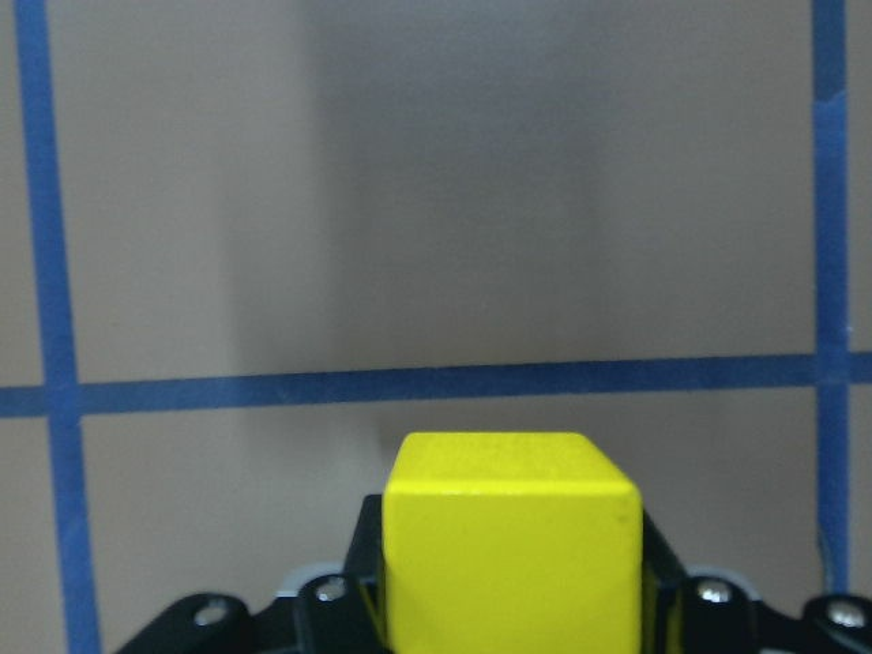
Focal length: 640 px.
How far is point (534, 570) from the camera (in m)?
0.125
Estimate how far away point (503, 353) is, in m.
0.201
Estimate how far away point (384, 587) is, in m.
0.125
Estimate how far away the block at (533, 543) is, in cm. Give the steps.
True size: about 5.0 cm
Edge pixels: (383, 543), (641, 543)
Apparent size = 641 - 383 = 258 px
Depth = focal length * true size / apparent size = 640 * 5.0 / 258 = 12.4 cm
